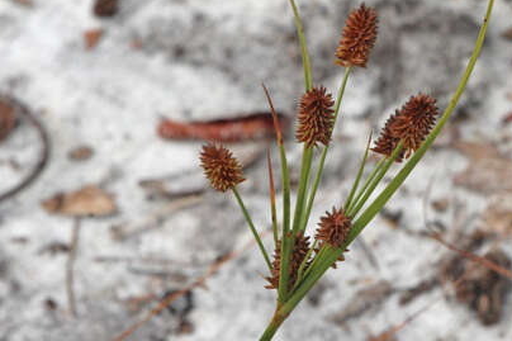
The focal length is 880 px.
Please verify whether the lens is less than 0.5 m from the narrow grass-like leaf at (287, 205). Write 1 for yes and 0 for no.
1
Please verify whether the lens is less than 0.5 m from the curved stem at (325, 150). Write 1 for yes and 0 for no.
1
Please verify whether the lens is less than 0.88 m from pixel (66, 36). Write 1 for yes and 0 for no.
1
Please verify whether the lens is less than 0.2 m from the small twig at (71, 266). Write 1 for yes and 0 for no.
0
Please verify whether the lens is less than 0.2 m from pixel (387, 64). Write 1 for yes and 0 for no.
0
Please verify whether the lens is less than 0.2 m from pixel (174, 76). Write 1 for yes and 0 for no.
0
